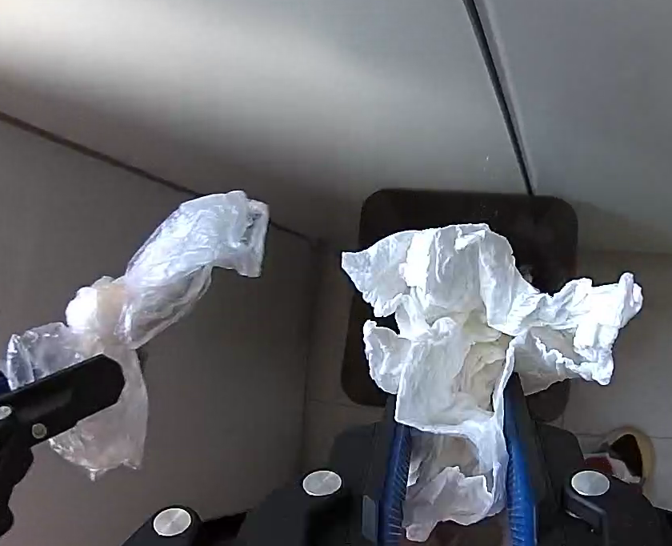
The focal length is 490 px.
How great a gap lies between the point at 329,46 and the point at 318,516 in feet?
0.680

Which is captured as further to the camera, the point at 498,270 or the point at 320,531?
the point at 498,270

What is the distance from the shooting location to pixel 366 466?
0.298ft

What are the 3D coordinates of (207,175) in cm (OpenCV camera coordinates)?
(-13.4, -9.7, 48.6)

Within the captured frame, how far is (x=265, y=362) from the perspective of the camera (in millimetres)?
723

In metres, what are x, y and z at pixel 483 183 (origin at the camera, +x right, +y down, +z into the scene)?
(0.124, -0.076, 0.401)

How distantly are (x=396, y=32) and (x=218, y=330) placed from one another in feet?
1.623

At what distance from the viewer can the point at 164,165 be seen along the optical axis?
1.506 feet

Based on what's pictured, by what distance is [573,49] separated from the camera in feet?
0.597

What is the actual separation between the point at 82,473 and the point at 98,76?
1.215ft

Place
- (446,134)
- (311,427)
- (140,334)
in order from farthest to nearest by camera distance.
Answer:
(311,427) → (446,134) → (140,334)

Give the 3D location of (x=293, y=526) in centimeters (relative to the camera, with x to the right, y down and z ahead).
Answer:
(-0.9, 4.0, 7.2)

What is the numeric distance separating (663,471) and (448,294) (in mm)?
712

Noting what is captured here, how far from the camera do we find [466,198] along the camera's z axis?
1.451 feet

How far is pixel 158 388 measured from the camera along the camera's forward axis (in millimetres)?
531

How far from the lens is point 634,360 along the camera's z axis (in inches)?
24.52

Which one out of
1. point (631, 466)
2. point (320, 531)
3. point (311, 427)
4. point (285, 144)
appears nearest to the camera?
point (320, 531)

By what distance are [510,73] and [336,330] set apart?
25.19 inches

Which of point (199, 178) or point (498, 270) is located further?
point (199, 178)

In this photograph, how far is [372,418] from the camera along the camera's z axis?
30.96 inches

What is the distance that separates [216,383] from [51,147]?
14.36 inches

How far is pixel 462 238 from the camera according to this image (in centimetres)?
11.9

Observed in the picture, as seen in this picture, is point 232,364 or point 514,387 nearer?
point 514,387
